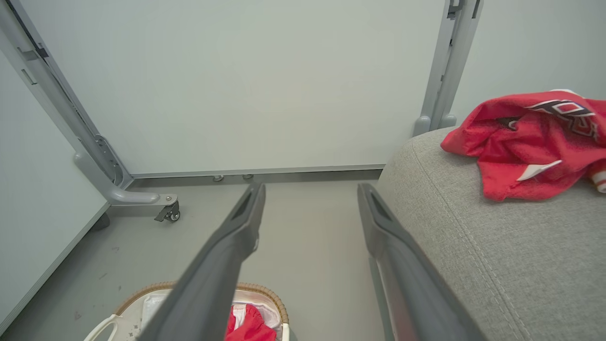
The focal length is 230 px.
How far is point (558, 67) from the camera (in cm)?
53.4
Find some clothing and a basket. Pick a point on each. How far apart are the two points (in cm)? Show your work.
Clothing: pixel (533, 134), depth ≈ 22.9 cm
Basket: pixel (253, 294), depth ≈ 39.4 cm
Difference in the image plane ≈ 40.9 cm
Depth difference = 39.4 - 22.9 = 16.5 cm
Total distance = sqrt(difference in the image plane^2 + depth difference^2) = sqrt(40.9^2 + 16.5^2) = 44.1 cm
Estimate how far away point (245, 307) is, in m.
0.387
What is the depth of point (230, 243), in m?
0.078
